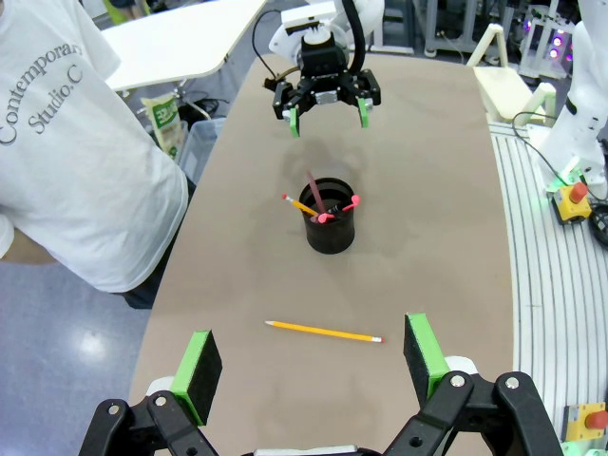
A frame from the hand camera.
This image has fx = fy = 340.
Question: Please tell me whether the red stop button at (573,193) or the point at (381,357) is farther from the camera. Reply in plain English.
Answer: The red stop button at (573,193).

Question: dist the red stop button at (573,193) to the pen holder at (332,227)? Reply in plain English.
Answer: About 59.7 centimetres, straight-line.

Question: What's the distance from my viewpoint to the pencil at (324,332)? Reply in plain English.
Answer: Roughly 50.3 centimetres.

Question: Give me the range from the camera to the pen holder at (332,227). Reply in plain English.
Answer: 49.8 centimetres.

Question: what depth is the point at (403,35) at
Reply in plain English.
Answer: Somewhere near 245.6 centimetres.

Question: Tell me the distance from the viewpoint to the point at (418,191). Reply in plain English.
Answer: Maybe 60.9 centimetres.

Question: How far would I have to move to get from the point at (543,210) to the pencil at (324,332) in a straight line? Reply in plain English.
Answer: Somewhere around 61.9 centimetres.

